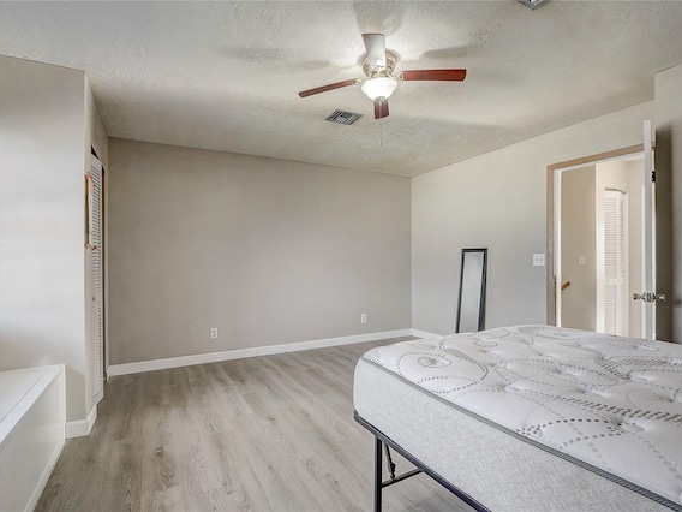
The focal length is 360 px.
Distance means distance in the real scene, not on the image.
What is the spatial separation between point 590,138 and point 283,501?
12.2ft

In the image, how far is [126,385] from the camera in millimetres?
3422

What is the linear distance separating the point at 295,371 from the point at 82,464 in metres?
1.97

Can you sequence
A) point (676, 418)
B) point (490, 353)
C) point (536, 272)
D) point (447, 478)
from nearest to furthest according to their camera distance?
point (676, 418) < point (447, 478) < point (490, 353) < point (536, 272)

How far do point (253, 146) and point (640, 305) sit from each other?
5.24 meters

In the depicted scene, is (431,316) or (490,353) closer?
(490,353)

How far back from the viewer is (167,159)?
157 inches

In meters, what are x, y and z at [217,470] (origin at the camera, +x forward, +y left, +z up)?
(2.04, 0.70, -1.22)

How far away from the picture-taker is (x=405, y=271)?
548 cm

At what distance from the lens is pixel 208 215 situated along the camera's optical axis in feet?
13.7

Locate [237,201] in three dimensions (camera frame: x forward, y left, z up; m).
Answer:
(4.31, 1.25, 0.66)

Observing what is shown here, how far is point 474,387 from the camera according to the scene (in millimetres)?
1086

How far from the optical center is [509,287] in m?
4.02

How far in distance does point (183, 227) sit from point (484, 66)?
131 inches

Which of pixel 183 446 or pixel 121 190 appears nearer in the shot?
pixel 183 446

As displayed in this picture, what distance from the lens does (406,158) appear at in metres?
4.48

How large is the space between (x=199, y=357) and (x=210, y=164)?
88.0 inches

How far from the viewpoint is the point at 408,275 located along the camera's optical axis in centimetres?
551

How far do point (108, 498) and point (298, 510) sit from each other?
3.20 ft

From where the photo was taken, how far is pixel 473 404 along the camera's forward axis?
3.35 ft

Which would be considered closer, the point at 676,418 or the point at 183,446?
the point at 676,418

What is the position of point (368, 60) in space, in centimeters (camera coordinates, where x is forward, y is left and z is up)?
(217, -16, 118)

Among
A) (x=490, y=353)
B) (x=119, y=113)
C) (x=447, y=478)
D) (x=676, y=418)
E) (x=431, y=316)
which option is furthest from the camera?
(x=431, y=316)
